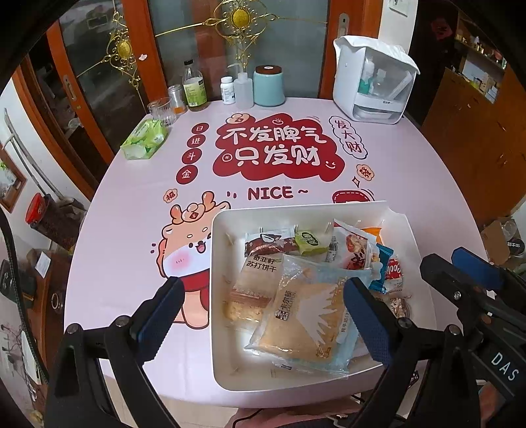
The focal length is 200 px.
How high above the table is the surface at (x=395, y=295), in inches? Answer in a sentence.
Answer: Relative to the table, the height of the surface at (x=395, y=295) is 1.2 inches.
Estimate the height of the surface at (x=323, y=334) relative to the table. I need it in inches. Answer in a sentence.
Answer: The surface at (x=323, y=334) is 3.3 inches above the table.
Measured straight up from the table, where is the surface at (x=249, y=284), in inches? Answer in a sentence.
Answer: Relative to the table, the height of the surface at (x=249, y=284) is 1.9 inches.
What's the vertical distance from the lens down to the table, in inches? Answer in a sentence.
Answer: The camera is 12.7 inches above the table.
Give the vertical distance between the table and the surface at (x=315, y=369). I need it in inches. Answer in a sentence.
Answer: The surface at (x=315, y=369) is 3.0 inches above the table.
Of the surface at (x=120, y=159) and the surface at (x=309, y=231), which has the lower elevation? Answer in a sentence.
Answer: Of the surface at (x=120, y=159) and the surface at (x=309, y=231), the surface at (x=120, y=159) is lower.
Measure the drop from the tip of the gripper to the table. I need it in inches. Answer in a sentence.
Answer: The tool tip's height over the table is 7.5 inches.
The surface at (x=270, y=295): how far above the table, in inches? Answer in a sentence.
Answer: Relative to the table, the height of the surface at (x=270, y=295) is 2.3 inches.
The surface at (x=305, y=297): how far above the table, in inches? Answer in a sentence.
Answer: Relative to the table, the height of the surface at (x=305, y=297) is 2.9 inches.
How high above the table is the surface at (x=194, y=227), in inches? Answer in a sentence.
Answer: Measured up from the table, the surface at (x=194, y=227) is at 0.0 inches.
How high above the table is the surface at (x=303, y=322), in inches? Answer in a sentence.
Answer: The surface at (x=303, y=322) is 3.1 inches above the table.
